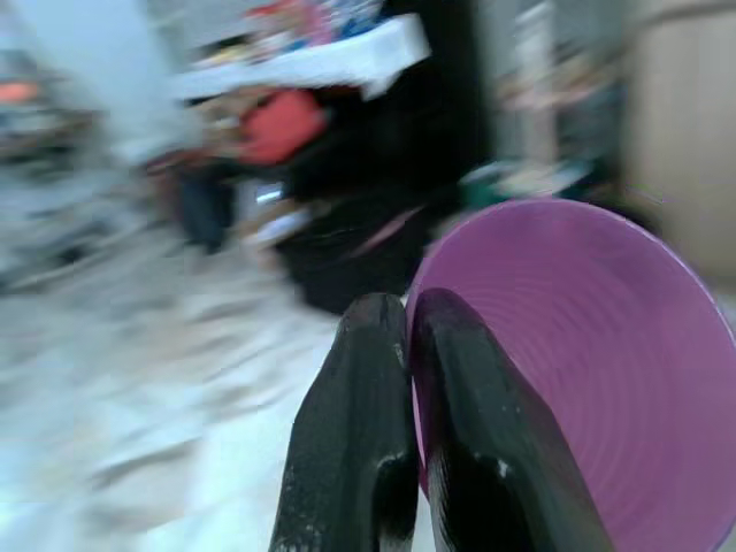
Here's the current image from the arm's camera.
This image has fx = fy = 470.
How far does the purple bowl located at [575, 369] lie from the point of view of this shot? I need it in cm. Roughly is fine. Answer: 13
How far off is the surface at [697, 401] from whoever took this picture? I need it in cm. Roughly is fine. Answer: 11
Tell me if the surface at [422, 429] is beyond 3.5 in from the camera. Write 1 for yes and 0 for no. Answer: 0
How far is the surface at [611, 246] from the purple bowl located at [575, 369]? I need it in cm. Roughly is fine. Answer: 3
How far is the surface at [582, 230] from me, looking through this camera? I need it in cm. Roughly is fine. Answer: 12
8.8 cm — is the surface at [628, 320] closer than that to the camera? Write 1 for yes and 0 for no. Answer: 0
